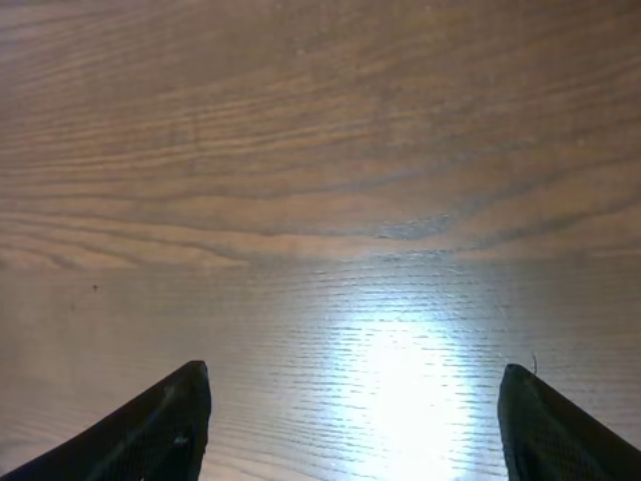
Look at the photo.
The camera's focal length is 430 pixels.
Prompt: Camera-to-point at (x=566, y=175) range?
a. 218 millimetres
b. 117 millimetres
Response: a

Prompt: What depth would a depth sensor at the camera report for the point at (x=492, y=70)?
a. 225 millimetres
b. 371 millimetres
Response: a

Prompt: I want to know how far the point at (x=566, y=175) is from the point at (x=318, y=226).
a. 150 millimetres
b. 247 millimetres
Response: a

